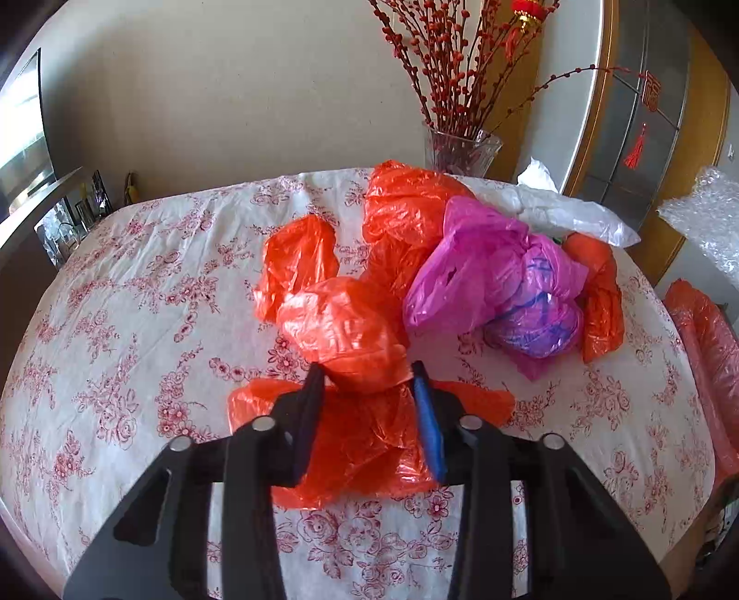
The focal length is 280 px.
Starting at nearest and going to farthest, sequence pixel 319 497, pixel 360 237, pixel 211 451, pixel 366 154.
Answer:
1. pixel 211 451
2. pixel 319 497
3. pixel 360 237
4. pixel 366 154

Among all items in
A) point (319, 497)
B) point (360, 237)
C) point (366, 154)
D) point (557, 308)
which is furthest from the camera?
point (366, 154)

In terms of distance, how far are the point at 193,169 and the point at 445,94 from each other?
69.1 cm

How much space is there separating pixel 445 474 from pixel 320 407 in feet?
0.16

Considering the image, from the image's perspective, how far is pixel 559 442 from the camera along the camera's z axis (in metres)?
0.06

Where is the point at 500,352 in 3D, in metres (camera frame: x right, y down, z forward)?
(0.078, 0.030, 0.151)

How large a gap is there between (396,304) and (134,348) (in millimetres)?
164

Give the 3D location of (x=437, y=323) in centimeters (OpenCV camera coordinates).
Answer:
(2.9, 0.9, 11.6)

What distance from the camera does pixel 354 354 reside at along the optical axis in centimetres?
10.6

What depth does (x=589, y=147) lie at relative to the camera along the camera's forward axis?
1.765 ft

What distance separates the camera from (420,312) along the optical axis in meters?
0.11

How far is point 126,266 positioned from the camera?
0.18m

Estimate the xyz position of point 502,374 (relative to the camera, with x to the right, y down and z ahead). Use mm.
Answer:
(75, 40, 141)

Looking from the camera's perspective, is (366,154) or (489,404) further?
(366,154)

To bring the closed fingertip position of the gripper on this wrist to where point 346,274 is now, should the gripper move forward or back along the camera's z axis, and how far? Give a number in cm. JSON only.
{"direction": "forward", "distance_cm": 5.6}

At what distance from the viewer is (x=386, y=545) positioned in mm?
83

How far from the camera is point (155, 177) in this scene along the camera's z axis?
2.058 ft

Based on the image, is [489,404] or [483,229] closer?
[489,404]

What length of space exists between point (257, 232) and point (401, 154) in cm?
56.6

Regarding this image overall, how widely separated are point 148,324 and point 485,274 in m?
0.20

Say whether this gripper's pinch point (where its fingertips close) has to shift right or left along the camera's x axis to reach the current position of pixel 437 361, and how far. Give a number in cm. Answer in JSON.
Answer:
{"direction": "right", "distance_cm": 3.8}

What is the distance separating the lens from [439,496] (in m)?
0.10

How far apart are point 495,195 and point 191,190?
83.2 centimetres

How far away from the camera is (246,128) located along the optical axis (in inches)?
22.41

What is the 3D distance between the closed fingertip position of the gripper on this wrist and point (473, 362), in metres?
0.06

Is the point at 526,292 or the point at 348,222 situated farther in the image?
the point at 348,222

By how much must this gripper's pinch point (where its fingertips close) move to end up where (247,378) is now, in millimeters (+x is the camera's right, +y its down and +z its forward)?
(-61, 5, 2)
